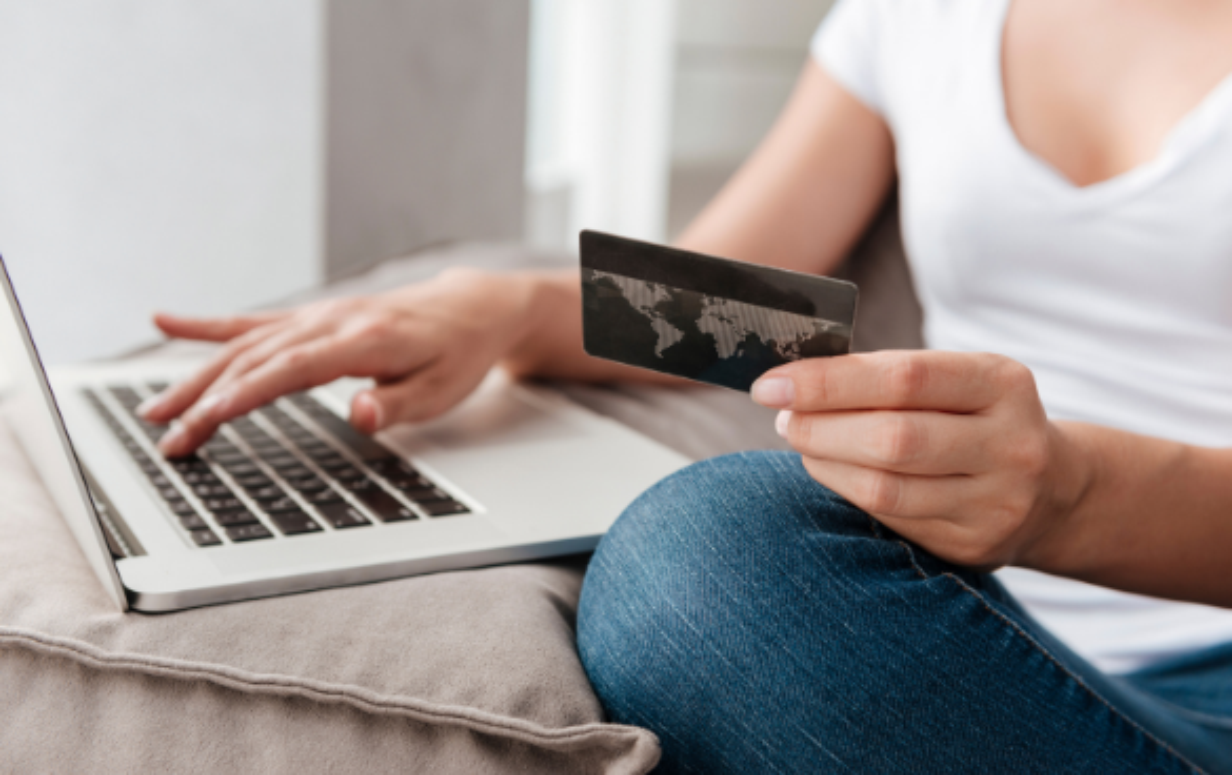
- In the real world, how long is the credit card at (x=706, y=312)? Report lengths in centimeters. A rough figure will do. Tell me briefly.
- Maybe 8 cm.
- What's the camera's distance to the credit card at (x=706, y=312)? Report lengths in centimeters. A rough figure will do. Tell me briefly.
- Somewhere near 48 cm.
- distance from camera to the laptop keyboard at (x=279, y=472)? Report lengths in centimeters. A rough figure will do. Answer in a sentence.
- Its depth is about 63 cm.
